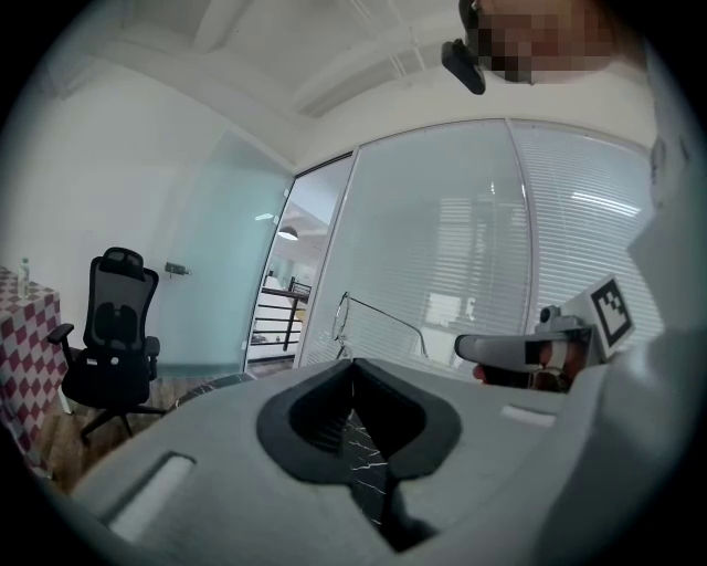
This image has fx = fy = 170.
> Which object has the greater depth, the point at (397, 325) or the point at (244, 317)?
the point at (244, 317)
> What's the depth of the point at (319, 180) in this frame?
approximately 168 cm
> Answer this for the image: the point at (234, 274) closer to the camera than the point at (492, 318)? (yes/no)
no
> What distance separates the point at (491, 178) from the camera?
approximately 61 cm
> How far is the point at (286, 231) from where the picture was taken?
approximately 219 cm
